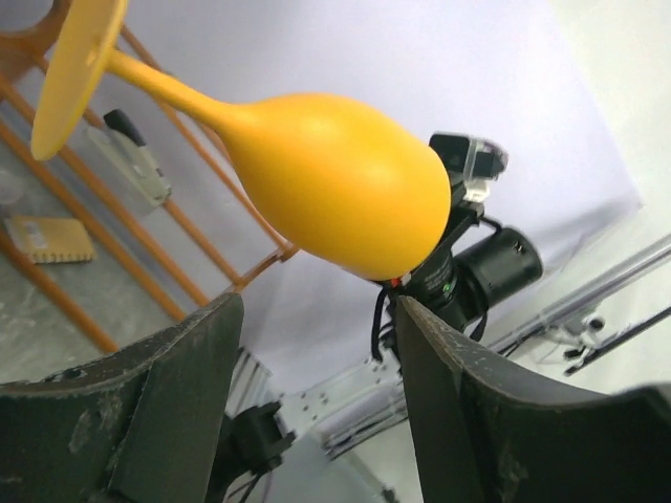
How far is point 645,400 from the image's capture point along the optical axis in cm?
3.7

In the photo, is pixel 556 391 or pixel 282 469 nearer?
pixel 556 391

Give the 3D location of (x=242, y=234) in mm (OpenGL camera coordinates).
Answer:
(-180, 40, -808)

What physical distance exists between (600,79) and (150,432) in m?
0.955

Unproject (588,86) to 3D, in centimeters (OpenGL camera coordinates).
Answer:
(48.6, 32.1, -77.6)

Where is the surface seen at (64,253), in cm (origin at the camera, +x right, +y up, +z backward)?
(-41.2, 0.2, -62.0)

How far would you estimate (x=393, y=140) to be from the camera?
186 millimetres

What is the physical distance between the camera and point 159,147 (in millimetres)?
763

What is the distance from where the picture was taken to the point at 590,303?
76.7 cm

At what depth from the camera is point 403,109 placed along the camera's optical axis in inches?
29.54

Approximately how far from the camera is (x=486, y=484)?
0.070m

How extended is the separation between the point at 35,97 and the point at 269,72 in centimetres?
37.6

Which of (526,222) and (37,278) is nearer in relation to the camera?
(37,278)

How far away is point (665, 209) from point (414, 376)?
3.327 ft

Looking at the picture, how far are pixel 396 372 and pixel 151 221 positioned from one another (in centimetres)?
46.9

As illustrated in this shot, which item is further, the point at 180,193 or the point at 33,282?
the point at 180,193

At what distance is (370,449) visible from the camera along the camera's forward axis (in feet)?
3.233

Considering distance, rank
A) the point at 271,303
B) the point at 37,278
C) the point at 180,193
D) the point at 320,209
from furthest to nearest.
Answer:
the point at 271,303 > the point at 180,193 > the point at 37,278 > the point at 320,209

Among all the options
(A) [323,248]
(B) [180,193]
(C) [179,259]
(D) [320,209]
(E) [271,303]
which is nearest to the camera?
(D) [320,209]

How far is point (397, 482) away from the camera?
1.016 metres

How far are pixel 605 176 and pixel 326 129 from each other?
2.793 ft

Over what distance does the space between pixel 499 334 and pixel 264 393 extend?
531 mm

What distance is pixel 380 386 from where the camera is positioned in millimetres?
605
